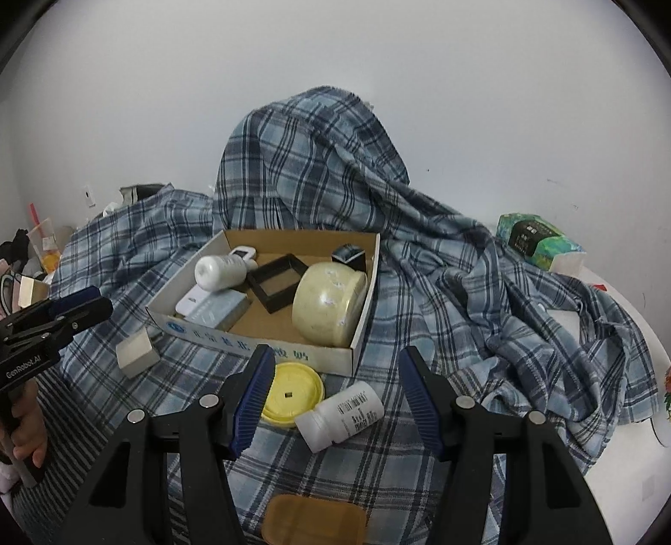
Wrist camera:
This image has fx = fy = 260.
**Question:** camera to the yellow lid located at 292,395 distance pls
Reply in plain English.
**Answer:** Looks like 19.2 centimeters.

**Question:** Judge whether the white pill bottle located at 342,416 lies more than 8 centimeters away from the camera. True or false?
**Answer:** true

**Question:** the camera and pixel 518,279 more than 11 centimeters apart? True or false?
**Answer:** true

